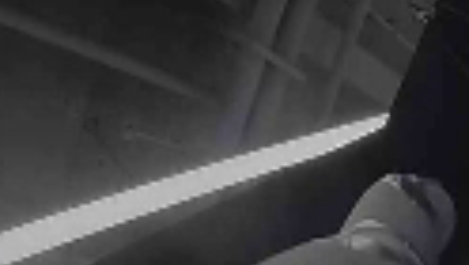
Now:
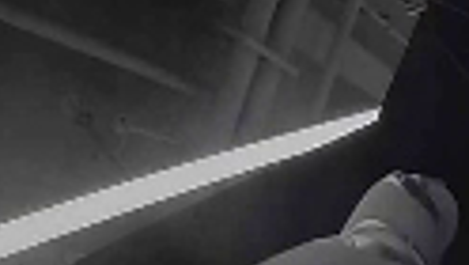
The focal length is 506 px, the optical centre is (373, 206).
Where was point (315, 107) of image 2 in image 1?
[322, 113]
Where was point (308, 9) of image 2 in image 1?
[315, 15]
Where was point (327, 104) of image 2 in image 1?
[334, 109]
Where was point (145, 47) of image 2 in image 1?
[152, 53]
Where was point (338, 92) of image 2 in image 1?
[345, 98]
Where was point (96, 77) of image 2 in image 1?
[103, 83]
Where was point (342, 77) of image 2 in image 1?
[349, 83]
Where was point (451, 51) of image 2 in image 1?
[459, 55]
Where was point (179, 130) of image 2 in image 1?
[186, 136]
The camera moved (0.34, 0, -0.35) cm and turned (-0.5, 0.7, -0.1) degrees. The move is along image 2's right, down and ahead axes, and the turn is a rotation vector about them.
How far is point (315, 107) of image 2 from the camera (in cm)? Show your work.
In image 1: (322, 113)
Lens distortion: too large to triangulate
Depth by eye ≈ 257.9 cm
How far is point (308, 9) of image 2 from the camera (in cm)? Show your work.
In image 1: (315, 15)
Lens distortion: too large to triangulate
Depth by eye ≈ 240.7 cm
